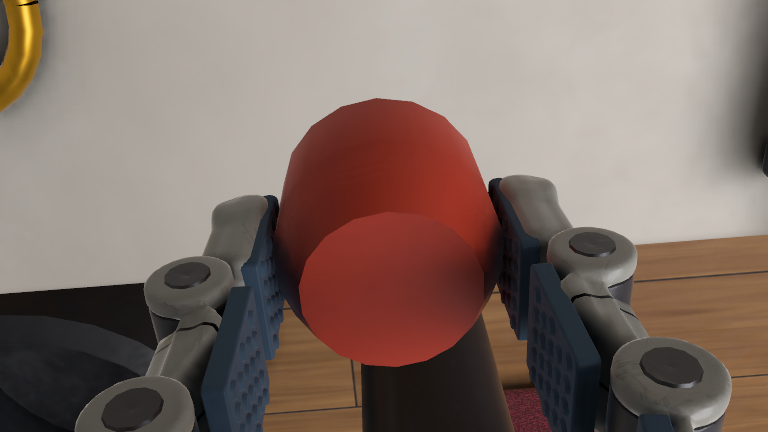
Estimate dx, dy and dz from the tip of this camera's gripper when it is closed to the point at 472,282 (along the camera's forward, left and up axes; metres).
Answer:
(-0.010, -0.015, 0.000)

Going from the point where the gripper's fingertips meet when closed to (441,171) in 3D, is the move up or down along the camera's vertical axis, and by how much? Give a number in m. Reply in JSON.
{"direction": "up", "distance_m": 0.020}

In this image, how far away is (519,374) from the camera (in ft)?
5.127

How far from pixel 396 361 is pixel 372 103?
55mm

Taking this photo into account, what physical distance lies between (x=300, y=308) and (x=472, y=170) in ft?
0.142

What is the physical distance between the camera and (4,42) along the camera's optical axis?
36.3 centimetres

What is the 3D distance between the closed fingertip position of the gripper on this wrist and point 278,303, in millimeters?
23

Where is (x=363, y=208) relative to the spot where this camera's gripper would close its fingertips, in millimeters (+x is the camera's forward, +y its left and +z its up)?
(-17, 5, 13)

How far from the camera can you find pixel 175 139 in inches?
15.42

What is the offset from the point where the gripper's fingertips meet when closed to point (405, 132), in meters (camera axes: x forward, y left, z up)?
(0.000, -0.003, 0.028)

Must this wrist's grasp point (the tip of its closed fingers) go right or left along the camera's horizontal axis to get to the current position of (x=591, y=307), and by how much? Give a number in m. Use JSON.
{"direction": "right", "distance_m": 0.030}

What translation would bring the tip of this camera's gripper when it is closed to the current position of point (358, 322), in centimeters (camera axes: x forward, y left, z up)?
(-0.7, 0.6, -0.8)

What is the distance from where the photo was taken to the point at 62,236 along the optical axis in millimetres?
417

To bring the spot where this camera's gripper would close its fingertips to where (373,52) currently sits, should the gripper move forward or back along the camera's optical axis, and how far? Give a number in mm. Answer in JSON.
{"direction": "forward", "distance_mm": 234}

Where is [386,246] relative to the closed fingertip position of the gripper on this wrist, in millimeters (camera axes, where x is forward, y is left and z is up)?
(-15, 1, 6)

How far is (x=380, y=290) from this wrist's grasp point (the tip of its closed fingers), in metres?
0.011

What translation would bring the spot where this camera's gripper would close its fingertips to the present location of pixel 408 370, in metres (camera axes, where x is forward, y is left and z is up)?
(0.396, -0.017, -0.105)

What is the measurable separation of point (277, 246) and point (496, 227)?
0.042 meters

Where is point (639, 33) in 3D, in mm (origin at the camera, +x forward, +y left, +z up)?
(375, -135, 96)

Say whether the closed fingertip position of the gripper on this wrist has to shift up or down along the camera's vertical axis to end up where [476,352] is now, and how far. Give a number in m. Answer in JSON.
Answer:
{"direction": "down", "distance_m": 0.097}
